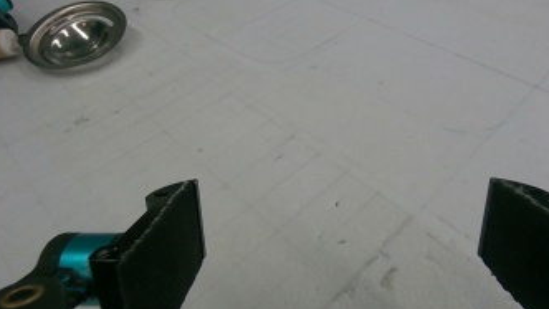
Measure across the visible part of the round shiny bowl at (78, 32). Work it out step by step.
Actual size ≈ 7.4 cm
Opposite edges: (25, 54), (124, 15)
Size in pixels = √((124 − 25)² + (54 − 15)²) = 106 px
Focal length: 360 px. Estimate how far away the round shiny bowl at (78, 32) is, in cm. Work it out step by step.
Depth = focal length × actual size / size in pixels = 360 × 7.4 / 106 = 25.1 cm
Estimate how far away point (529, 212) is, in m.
0.081
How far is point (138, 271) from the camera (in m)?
0.068
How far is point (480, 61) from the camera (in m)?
0.241
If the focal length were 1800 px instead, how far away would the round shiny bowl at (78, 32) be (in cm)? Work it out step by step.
Depth = focal length × actual size / size in pixels = 1800 × 7.4 / 106 = 125.7 cm
